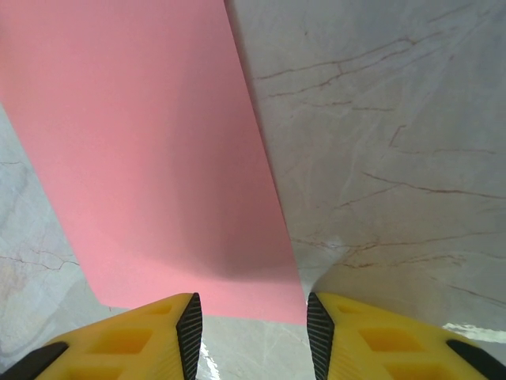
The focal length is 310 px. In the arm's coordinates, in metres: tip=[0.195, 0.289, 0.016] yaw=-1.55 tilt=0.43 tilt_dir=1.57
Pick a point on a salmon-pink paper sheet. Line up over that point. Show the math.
Salmon-pink paper sheet: at (123, 93)
Spot straight below the gripper: (264, 291)
Offset right in the picture ≈ -0.042 m
Offset up in the picture ≈ 0.060 m
Picture right, in the arm's axes = (cos(yaw), sin(yaw)) = (cos(-1.55), sin(-1.55)) = (0.021, -1.000)
Picture up, in the arm's axes = (-sin(yaw), cos(yaw)) = (1.000, 0.021)
Move = offset right * picture right + offset up * picture up = -0.042 * (0.021, -1.000) + 0.060 * (1.000, 0.021) = (0.059, 0.043) m
New position = tip + move = (0.195, 0.289) + (0.059, 0.043) = (0.254, 0.332) m
Distance to move = sqrt(0.059^2 + 0.043^2) = 0.073 m
Lined up before moving (within 0.02 m)? 0.073 >= 0.02, so no
